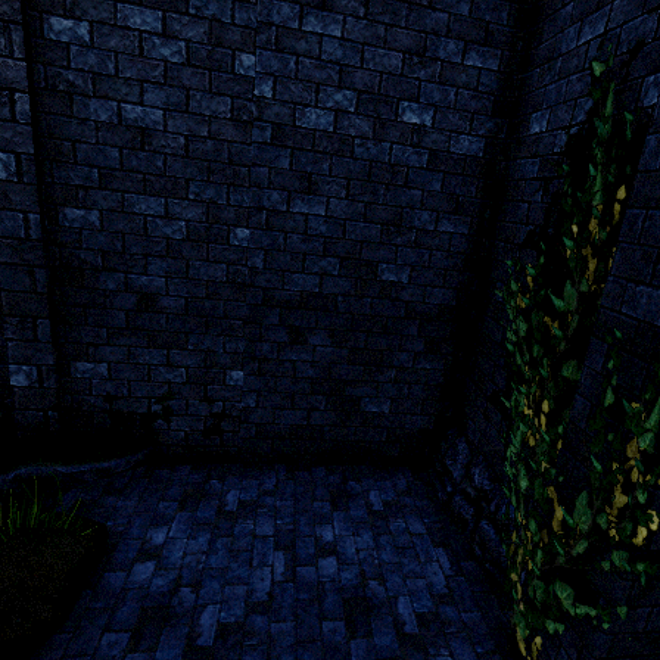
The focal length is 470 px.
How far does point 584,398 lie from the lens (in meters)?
2.70

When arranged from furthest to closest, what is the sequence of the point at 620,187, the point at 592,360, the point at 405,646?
the point at 405,646 → the point at 620,187 → the point at 592,360

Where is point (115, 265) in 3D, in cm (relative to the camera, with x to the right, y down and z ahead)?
(-203, -59, 487)

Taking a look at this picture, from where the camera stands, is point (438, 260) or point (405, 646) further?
point (438, 260)

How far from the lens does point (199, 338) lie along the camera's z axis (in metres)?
5.11

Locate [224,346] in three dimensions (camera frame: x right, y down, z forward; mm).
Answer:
(-1083, 202, 5152)

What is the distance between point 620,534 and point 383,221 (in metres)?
3.58

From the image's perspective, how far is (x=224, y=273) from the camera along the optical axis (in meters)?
4.95

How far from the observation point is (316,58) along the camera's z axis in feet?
14.7

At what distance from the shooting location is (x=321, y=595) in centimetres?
371

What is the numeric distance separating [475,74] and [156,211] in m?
3.32

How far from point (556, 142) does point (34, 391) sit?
5.43 meters

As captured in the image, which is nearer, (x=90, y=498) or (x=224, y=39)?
(x=224, y=39)

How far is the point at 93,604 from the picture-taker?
3568 mm

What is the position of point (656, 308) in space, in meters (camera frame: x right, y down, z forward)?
(1.64, -0.10, 2.20)

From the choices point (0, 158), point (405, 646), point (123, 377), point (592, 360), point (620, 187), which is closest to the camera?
point (592, 360)

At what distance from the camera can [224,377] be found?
5.25 m

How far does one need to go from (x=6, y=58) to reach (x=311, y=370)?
371 cm

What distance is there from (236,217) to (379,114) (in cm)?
170

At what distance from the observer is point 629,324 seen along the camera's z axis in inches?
93.6

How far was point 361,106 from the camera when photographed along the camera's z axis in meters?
4.62

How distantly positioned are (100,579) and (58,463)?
1.51 m

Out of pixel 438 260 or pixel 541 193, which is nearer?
pixel 541 193
